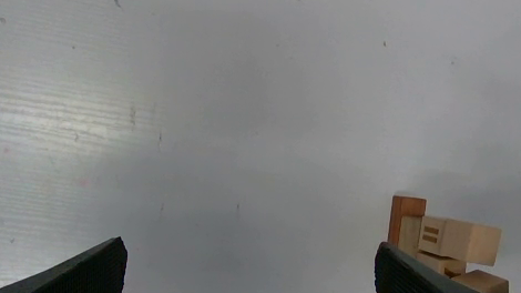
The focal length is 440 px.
As viewed by the camera, the gripper fingers sit, relative to the tan block at [410, 230], on the left.
Decreasing the gripper's distance from the tan cube at [463, 241] requires a lateral move to the right.
